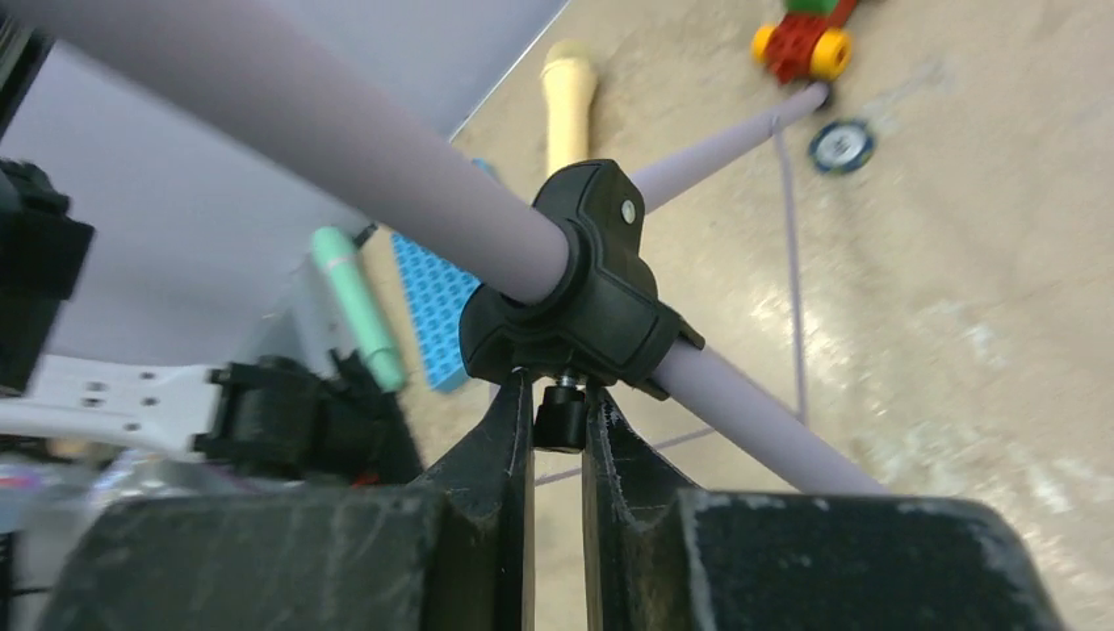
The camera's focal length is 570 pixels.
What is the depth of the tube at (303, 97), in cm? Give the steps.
Physical size ≈ 1.7 cm
Edge pixels: (269, 158), (329, 53)
Apparent size = sqrt((329 - 269)^2 + (158 - 53)^2) = 121 px
Depth = focal length * physical size / apparent size = 570 * 1.7 / 121 = 8.0 cm
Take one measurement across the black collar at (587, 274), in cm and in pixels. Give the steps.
Physical size ≈ 5.1 cm
Edge pixels: (578, 372), (599, 159)
Apparent size = sqrt((599 - 578)^2 + (372 - 159)^2) = 214 px
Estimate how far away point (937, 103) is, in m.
0.339
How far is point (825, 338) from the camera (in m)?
0.333
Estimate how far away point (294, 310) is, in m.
0.666
